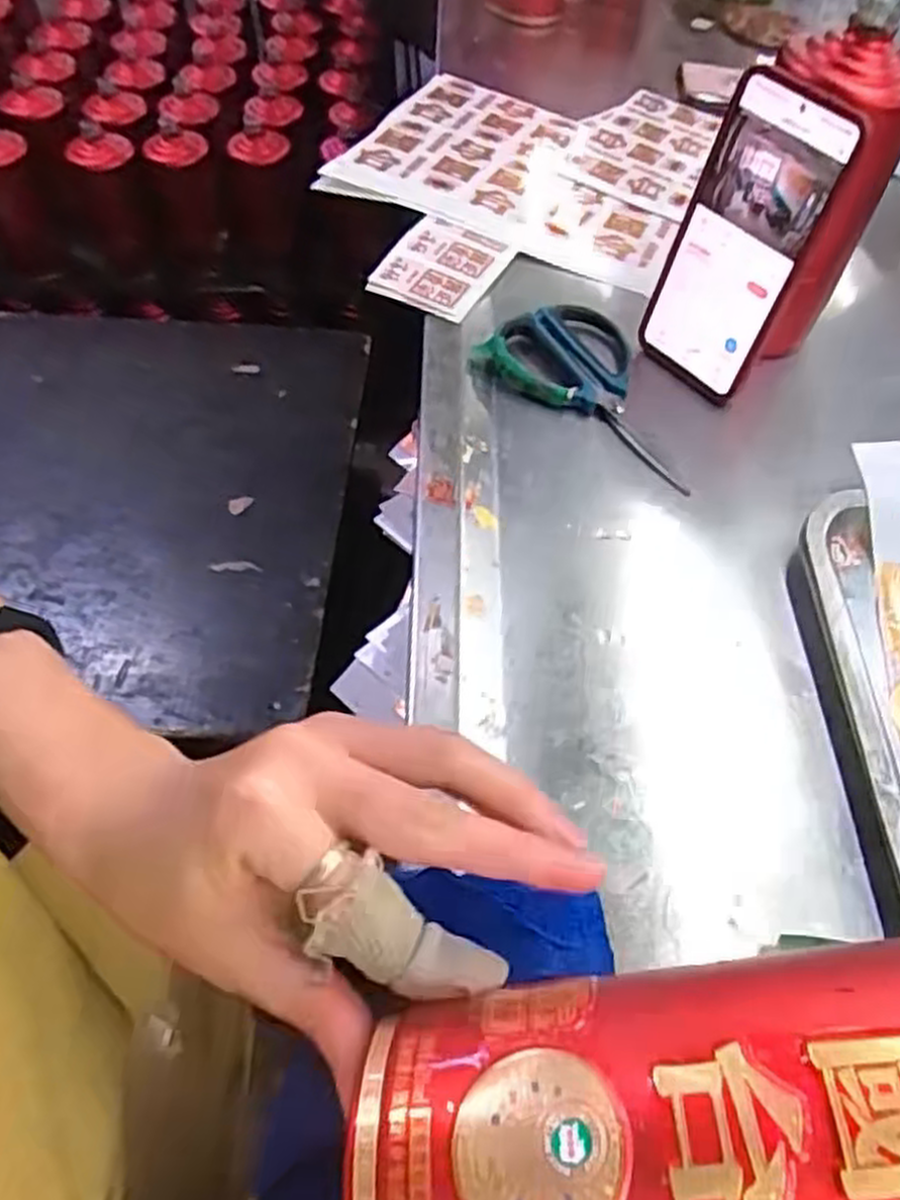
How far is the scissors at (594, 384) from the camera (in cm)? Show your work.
Opposite edges: (471, 360), (690, 494)
Real span across the line of sight: about 16.1 cm
Span in pixels = sqrt((690 - 471)^2 + (494 - 360)^2) = 257 px
Focal length: about 810 px
Depth = focal length * real span / span in pixels = 810 * 16.1 / 257 = 50.7 cm
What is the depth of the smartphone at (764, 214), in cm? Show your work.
Opposite edges: (805, 90), (670, 372)
Real span across the line of sight: about 18.4 cm
Span in pixels = sqrt((805 - 670)^2 + (372 - 90)^2) = 313 px
Depth = focal length * real span / span in pixels = 810 * 18.4 / 313 = 47.6 cm
